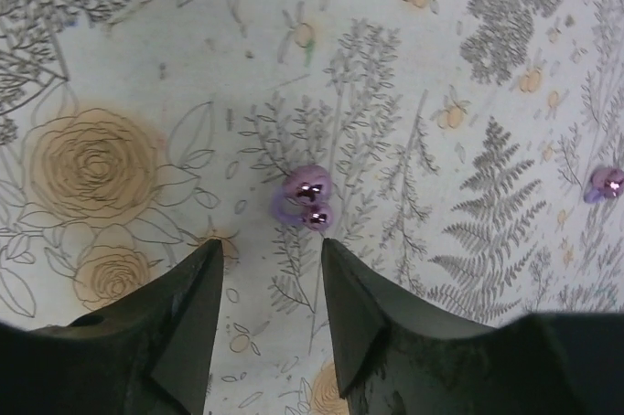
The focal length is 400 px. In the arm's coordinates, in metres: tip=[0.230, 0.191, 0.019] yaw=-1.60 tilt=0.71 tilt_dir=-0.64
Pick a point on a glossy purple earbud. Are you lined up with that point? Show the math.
Glossy purple earbud: at (610, 177)
Spot straight below the gripper: (254, 233)
Offset right in the image ≈ 0.258 m
Offset up in the image ≈ -0.005 m (measured parallel to the ground, though from here the point appears above the landing spot)
Image right, in the arm's axes = (cos(yaw), sin(yaw)) = (cos(-1.60), sin(-1.60)) = (-0.029, -1.000)
Image up, in the arm's axes = (-sin(yaw), cos(yaw)) = (1.000, -0.029)
Move = offset right × image right + offset up × image up = 0.258 × (-0.029, -1.000) + (-0.005) × (1.000, -0.029) = (-0.012, -0.258) m
Target = tip + move = (0.230, 0.191) + (-0.012, -0.258) = (0.218, -0.067) m
Distance to move = √((-0.012)² + (-0.258)²) = 0.258 m
Lined up (within 0.02 m)? 0.258 ≥ 0.02, so no
